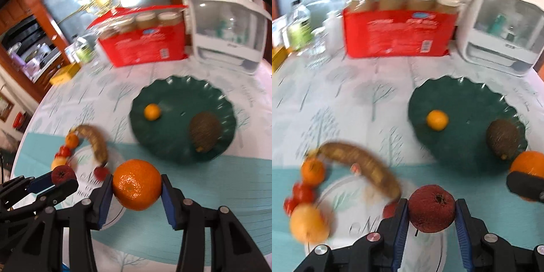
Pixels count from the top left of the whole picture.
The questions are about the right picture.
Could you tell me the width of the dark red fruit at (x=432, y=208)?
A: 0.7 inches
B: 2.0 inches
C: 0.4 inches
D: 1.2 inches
D
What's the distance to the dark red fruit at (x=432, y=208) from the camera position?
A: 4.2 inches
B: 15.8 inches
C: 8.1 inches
A
